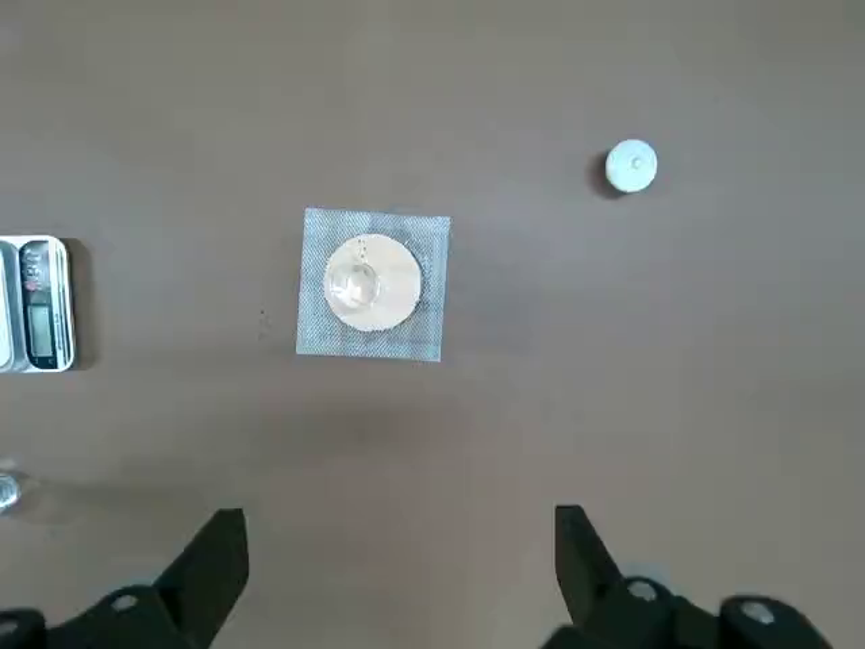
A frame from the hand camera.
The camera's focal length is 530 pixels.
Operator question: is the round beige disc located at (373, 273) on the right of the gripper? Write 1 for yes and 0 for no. 0
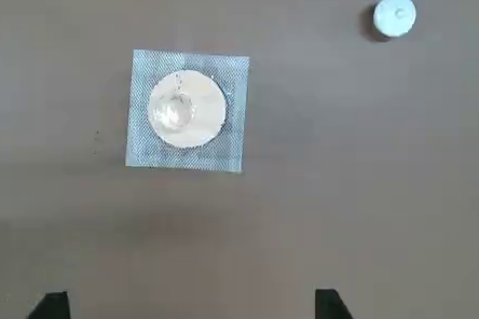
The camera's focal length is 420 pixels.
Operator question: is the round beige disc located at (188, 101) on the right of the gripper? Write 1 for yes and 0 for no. 0
